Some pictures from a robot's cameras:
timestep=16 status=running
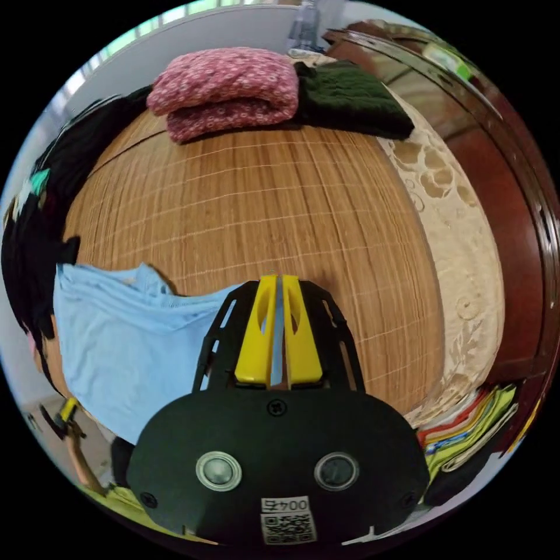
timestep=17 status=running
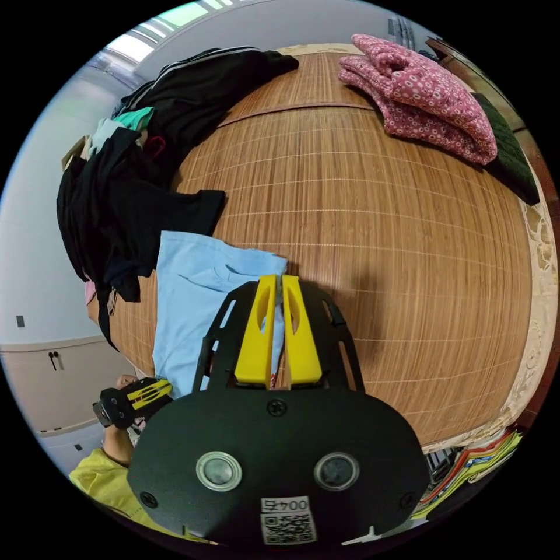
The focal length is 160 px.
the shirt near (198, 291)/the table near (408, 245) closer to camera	The table
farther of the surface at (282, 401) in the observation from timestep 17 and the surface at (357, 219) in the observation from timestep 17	The surface at (357, 219) in the observation from timestep 17
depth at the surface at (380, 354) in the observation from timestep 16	23 centimetres
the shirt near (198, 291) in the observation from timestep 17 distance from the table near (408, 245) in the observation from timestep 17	40 centimetres
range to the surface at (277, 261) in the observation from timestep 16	25 centimetres
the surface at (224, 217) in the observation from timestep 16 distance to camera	25 centimetres
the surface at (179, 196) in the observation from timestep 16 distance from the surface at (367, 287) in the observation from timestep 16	38 centimetres
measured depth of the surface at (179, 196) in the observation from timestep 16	25 centimetres
